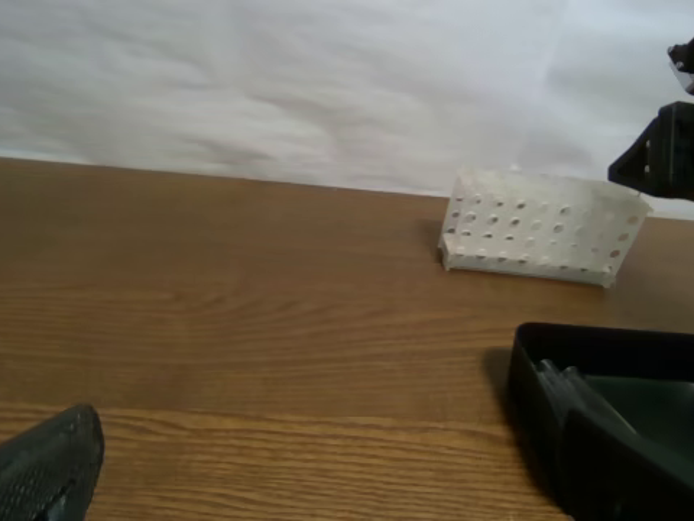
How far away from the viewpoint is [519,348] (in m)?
0.325

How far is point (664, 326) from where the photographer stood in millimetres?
453

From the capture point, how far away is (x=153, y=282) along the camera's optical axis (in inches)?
15.84

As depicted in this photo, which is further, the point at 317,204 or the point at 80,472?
the point at 317,204

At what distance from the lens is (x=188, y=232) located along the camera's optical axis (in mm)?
483

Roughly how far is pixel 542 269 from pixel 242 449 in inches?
14.26

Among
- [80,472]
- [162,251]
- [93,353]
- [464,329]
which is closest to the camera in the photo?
[80,472]

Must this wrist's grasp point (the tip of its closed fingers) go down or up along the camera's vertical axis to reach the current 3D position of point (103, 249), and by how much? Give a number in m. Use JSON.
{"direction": "up", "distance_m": 0.046}

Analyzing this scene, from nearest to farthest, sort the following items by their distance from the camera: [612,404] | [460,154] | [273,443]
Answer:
[273,443]
[612,404]
[460,154]

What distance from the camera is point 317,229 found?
0.526 m

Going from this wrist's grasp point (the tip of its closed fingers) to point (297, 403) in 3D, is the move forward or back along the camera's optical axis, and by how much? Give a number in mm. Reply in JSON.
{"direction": "forward", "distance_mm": 215}

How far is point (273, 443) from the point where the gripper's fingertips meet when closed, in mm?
205

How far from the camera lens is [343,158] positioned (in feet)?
2.025

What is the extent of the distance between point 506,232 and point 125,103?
47.3cm

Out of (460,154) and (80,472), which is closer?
(80,472)

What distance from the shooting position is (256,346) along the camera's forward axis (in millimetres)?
352

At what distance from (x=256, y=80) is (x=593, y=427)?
1.823 feet

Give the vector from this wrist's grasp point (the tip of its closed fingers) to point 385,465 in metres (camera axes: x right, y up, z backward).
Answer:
(0.027, -0.087, -0.184)

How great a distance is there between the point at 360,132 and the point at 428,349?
0.327 metres

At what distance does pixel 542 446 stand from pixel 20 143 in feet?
2.196

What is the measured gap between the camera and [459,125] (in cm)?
60.2

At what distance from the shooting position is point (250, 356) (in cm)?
34.2

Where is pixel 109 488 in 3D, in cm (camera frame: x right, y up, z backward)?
(-12.8, -12.2, -24.4)

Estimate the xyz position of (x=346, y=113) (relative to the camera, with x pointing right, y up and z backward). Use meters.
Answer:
(-0.001, 0.184, -0.587)

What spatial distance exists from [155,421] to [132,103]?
0.434 metres

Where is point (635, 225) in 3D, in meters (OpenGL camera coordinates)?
(0.286, 0.035, -0.474)
